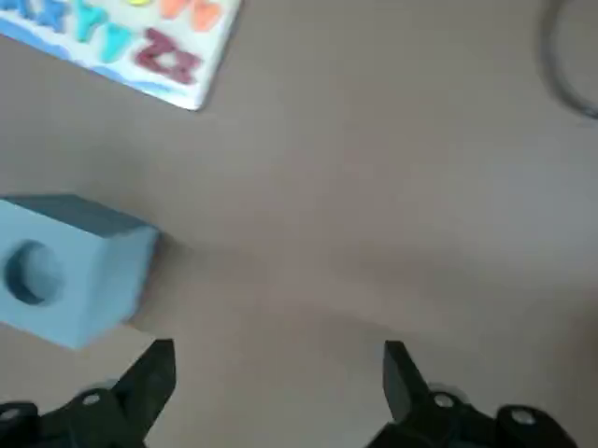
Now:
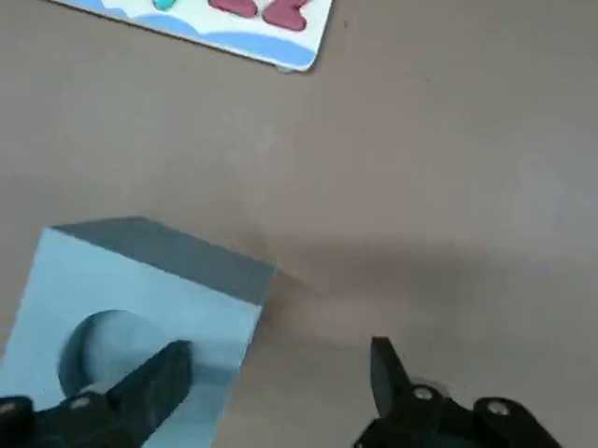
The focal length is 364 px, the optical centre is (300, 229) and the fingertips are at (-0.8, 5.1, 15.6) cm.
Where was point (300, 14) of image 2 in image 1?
[191, 74]
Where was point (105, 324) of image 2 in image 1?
[32, 252]
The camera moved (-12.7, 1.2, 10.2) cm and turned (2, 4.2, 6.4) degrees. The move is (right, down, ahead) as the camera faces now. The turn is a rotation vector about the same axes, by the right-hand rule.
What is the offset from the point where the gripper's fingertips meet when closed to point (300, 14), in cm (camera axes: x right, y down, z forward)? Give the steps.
In image 1: (191, 74)
Lens distortion: small
Without the rotation = (191, 74) rotated by (-2, -4.2, -6.4) degrees = (147, 100)
Shift in x = 147 - 300 = -153 px
Pixels from centre = 147 - 300 = -153 px
Depth = (focal length * move right - pixels from centre * move ahead) / shift = (364 * (-12.7) - (-153) * 10.2) / (-153) = (-4622.8 - (-1560.6)) / (-153) = -3062.2 / (-153) = 20.0 cm
Right of the camera: about 0.0 cm
Down from the camera: about -12.0 cm
Offset = (right, down, depth) - fingertips = (0.0, -12.0, 20.0) - (-0.8, 5.1, 15.6) = (0.8, -17.1, 4.4) cm
Would closing now pinch that exact spot? no
